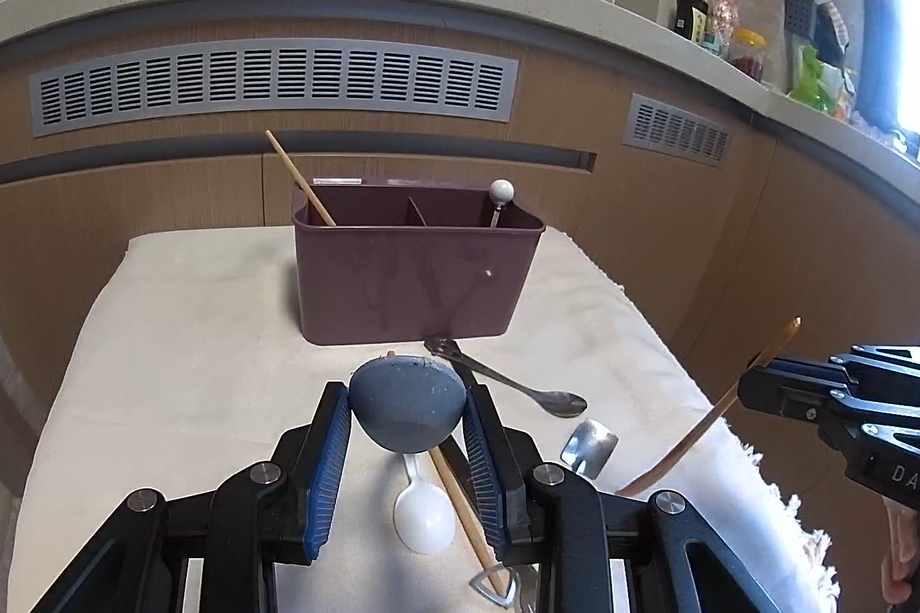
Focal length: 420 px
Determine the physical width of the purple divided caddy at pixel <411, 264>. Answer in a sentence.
The purple divided caddy at pixel <411, 264> is roughly 17.5 cm across.
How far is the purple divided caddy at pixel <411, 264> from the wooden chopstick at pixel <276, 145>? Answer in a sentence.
distance from the purple divided caddy at pixel <411, 264> to the wooden chopstick at pixel <276, 145> is roughly 14.5 cm
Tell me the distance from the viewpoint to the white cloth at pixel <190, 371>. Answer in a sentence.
The estimated depth of the white cloth at pixel <190, 371> from the camera is 27.8 cm.
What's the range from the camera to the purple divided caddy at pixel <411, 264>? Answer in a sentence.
In this image, the depth of the purple divided caddy at pixel <411, 264> is roughly 29.1 cm.
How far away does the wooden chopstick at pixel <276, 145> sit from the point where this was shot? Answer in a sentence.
From the viewpoint of this photo, the wooden chopstick at pixel <276, 145> is 30.7 cm away.
